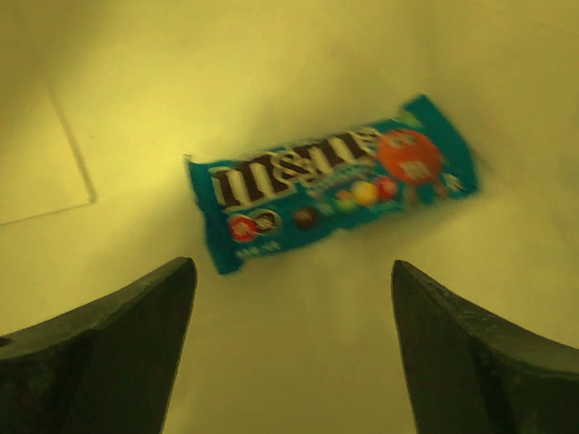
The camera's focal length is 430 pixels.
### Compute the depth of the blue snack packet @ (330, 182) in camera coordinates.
about 8.4 inches

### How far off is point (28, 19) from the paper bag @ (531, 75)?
about 12.5 inches

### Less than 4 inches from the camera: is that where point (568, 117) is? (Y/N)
N

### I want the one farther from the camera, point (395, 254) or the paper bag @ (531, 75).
the paper bag @ (531, 75)

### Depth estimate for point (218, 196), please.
about 8.4 inches

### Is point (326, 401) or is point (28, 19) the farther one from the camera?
point (28, 19)

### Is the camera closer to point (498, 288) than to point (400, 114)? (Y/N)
Y

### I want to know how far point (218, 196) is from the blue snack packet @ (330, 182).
about 2.2 inches

